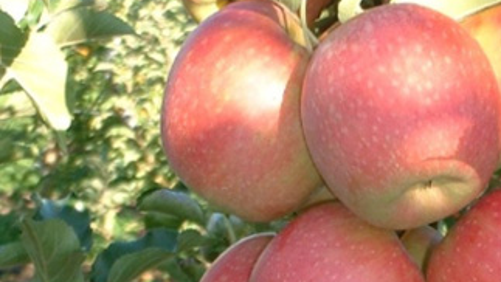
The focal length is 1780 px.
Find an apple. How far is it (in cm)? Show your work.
Pixel: (402, 115)
Endpoints: (382, 5), (422, 223)
Size in the image = √((422 − 382)² + (223 − 5)²) = 222 px
Actual size ≈ 7.9 cm
Depth = focal length × actual size ÷ size in the image = 1780 × 7.9 ÷ 222 = 63.3 cm
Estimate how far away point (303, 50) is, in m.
0.673
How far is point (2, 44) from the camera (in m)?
0.736
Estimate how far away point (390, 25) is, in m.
0.628
